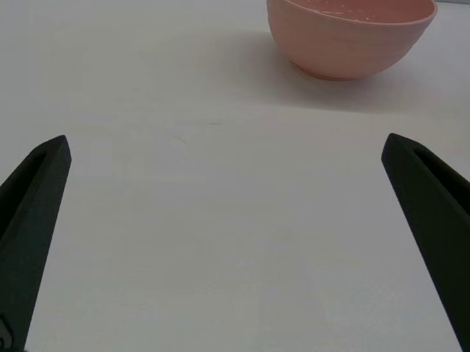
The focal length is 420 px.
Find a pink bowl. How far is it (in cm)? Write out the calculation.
Pixel: (368, 35)
Endpoints: (269, 22), (430, 22)
Size in the image = 430 - 269 = 161 px
Actual size ≈ 12.6 cm
Distance = focal length · actual size / size in the image = 420 · 12.6 / 161 = 32.9 cm
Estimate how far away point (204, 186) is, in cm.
27.8
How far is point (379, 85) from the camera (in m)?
0.40
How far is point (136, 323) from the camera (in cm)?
20.2
